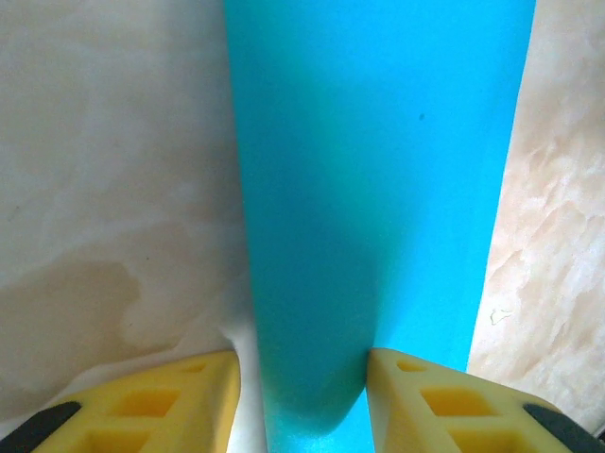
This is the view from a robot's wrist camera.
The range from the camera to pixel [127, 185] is 6.6 centimeters.
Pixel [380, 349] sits 8.8 centimeters from the camera.
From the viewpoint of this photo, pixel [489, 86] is 10.2 centimeters away.
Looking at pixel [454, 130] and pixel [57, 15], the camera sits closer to pixel [57, 15].
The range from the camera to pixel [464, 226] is 11.8 centimeters.
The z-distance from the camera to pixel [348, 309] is 10.0 centimeters.
